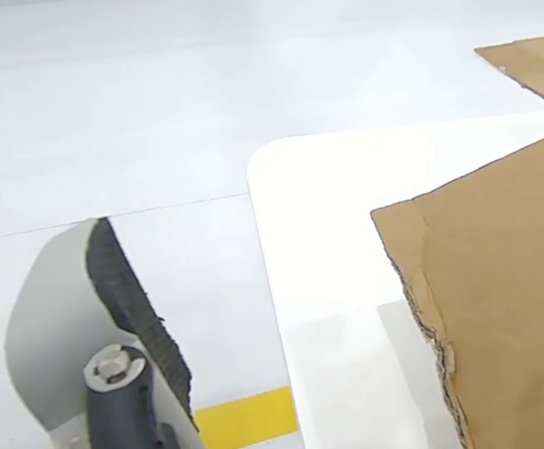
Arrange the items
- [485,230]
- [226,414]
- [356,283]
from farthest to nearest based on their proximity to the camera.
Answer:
[226,414]
[356,283]
[485,230]

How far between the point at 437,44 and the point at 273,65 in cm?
71.5

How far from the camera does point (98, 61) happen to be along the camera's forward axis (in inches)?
74.39

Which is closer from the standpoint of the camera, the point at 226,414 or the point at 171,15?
the point at 226,414

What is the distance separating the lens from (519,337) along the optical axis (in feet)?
0.603

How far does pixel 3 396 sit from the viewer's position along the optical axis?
3.476 ft

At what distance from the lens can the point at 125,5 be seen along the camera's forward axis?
2.198m

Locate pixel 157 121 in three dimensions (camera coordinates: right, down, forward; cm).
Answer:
(-35.9, -32.8, 162.5)

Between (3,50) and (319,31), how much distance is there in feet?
3.921

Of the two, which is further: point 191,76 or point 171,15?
point 171,15

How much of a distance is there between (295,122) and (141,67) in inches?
25.61

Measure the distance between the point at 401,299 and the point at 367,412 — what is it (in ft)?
0.300

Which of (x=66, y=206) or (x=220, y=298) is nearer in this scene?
(x=220, y=298)

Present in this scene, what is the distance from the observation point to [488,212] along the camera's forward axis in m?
0.225

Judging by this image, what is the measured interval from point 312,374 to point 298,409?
24mm

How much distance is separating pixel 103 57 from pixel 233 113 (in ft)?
2.027

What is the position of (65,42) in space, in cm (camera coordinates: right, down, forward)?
(-78.1, -69.5, 199.2)

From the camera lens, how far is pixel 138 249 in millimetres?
1282

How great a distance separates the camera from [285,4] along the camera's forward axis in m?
2.193

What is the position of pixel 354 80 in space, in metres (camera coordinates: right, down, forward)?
(0.303, -0.532, 1.747)

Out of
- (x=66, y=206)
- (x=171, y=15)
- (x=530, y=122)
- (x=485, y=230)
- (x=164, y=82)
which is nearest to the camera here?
(x=485, y=230)

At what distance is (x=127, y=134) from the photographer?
5.198 ft

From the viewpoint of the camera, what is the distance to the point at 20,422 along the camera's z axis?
3.356 feet
